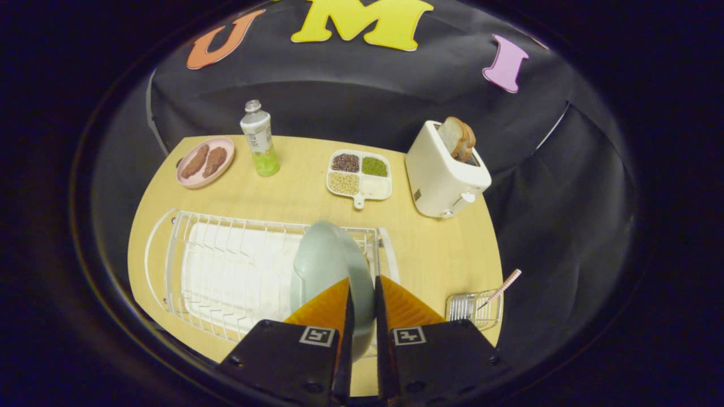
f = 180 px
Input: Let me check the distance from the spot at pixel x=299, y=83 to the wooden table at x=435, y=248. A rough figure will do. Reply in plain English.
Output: ~66 centimeters
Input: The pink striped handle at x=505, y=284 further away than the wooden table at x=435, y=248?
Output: no
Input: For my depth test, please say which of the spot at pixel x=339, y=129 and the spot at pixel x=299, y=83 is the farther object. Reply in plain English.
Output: The spot at pixel x=339, y=129, I'd say.
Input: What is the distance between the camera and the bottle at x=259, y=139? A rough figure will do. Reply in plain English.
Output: About 30 centimeters from the camera.
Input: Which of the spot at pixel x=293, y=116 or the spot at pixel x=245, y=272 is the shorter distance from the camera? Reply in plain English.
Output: Should be the spot at pixel x=245, y=272.
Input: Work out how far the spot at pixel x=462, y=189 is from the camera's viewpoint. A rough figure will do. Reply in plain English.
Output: I'd say 35 centimeters.
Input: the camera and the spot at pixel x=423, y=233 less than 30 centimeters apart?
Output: no
